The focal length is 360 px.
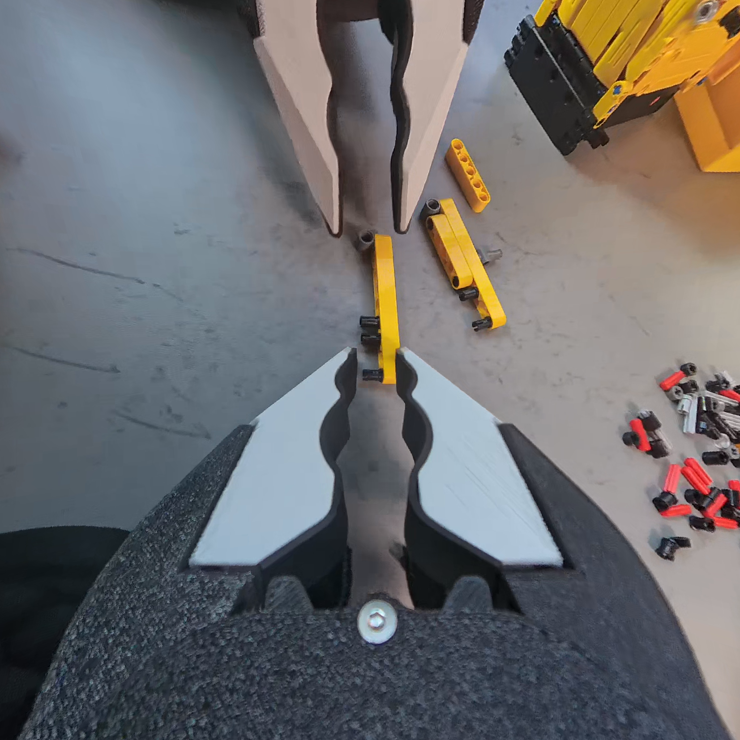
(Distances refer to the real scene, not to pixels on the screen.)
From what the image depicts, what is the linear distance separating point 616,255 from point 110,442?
269mm

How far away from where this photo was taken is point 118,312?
0.142 metres

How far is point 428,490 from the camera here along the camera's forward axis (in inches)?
2.94

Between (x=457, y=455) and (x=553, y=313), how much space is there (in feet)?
0.464

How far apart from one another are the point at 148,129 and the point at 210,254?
2.53 inches

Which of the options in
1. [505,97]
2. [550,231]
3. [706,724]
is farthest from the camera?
[505,97]

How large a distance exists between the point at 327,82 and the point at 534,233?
0.131 m

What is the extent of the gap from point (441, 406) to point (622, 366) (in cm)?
14.9

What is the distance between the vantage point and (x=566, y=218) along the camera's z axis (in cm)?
21.2

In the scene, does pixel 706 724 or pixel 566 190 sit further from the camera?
pixel 566 190

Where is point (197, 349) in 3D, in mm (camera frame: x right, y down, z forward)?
(-67, -7, 145)

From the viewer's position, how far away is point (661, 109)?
26.2 cm

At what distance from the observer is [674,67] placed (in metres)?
0.194

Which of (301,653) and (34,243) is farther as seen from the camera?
(34,243)

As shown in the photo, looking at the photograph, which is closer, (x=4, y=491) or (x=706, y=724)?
(x=706, y=724)

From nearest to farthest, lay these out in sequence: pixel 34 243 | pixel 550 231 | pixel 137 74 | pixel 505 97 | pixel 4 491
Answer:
pixel 4 491, pixel 34 243, pixel 137 74, pixel 550 231, pixel 505 97

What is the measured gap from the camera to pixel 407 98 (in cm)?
13.6

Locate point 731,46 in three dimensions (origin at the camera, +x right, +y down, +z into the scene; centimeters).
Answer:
(20.2, -17.9, 20.4)

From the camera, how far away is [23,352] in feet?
0.431

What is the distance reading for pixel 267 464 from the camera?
0.082 meters

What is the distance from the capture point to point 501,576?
6.0cm

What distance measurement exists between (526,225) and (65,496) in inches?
9.43

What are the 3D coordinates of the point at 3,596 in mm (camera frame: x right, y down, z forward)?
(-97, 61, 96)
